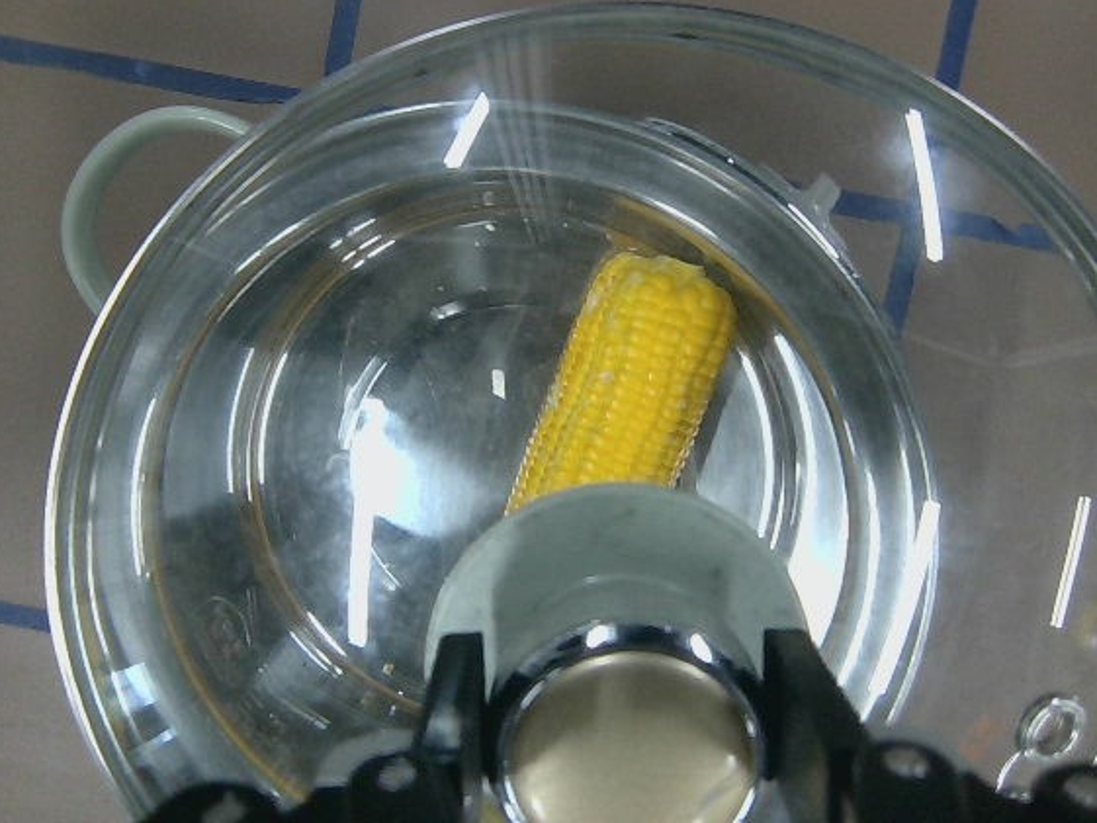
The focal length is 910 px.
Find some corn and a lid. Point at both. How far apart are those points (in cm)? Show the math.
Corn: pixel (654, 329), depth ~ 27.6 cm
Lid: pixel (313, 372), depth ~ 29.4 cm
Gap in the image plane ~ 10.9 cm
Depth gap = 29.4 - 27.6 = 1.8 cm
Total distance = sqrt(gap in the image plane**2 + depth gap**2) = sqrt(10.9**2 + 1.8**2) = 11.0 cm
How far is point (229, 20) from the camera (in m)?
0.364
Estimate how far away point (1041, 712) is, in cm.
23.2
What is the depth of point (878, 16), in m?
0.358
